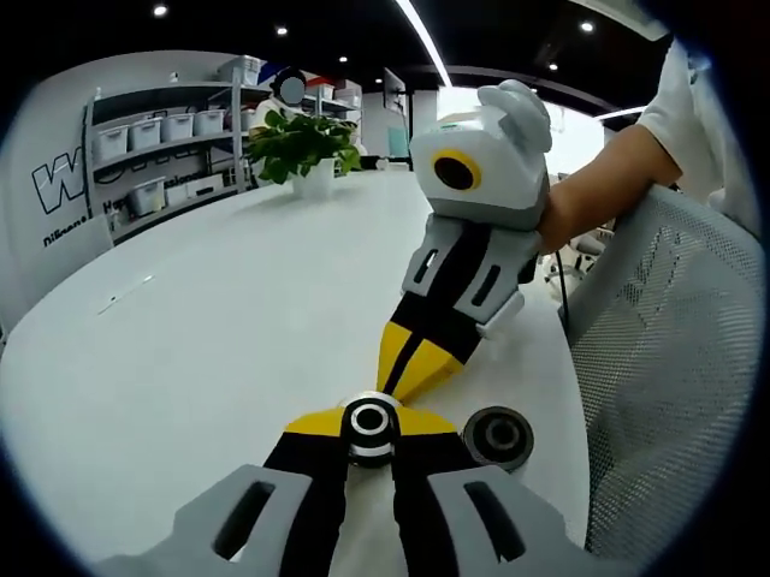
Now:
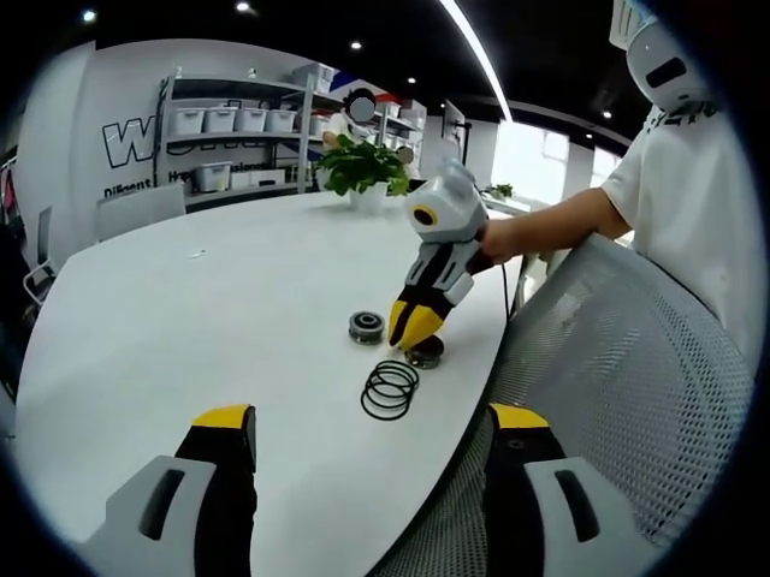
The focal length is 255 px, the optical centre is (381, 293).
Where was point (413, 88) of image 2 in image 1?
[345, 67]
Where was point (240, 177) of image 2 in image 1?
[175, 191]
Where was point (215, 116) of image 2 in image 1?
[140, 130]
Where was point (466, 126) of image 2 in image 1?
[408, 93]
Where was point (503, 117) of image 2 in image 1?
[442, 83]
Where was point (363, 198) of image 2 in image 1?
[308, 183]
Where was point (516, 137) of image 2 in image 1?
[457, 102]
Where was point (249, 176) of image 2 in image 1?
[185, 188]
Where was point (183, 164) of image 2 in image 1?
[116, 191]
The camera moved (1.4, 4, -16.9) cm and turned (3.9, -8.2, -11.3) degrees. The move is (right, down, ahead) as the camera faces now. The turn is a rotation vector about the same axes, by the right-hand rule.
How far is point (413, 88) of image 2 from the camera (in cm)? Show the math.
Match in image 1: (345, 67)
Lens distortion: too large to triangulate
Depth ≈ 386.8 cm
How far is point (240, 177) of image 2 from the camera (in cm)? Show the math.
Match in image 1: (175, 191)
Lens distortion: too large to triangulate
Depth ≈ 205.2 cm
